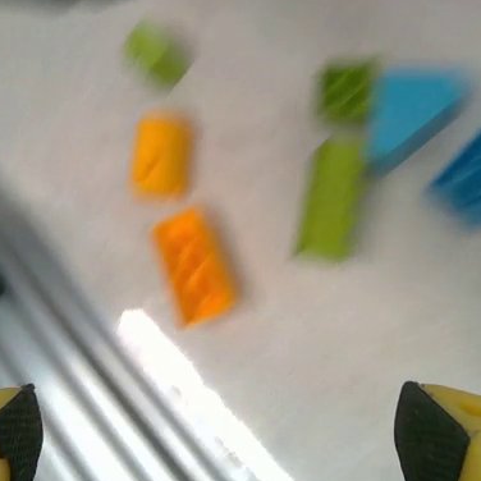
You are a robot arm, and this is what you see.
(1) Is the blue wedge brick located at (x=410, y=109) wider than 100 mm in width? (yes/no)
Solution: No.
(2) When the long green brick located at (x=330, y=198) is moved to the blue wedge brick located at (x=410, y=109), does it go right or left in the photo?
Solution: Right.
(3) To land on the blue wedge brick located at (x=410, y=109), should the long green brick located at (x=330, y=198) move up or down on screen?
Solution: Up.
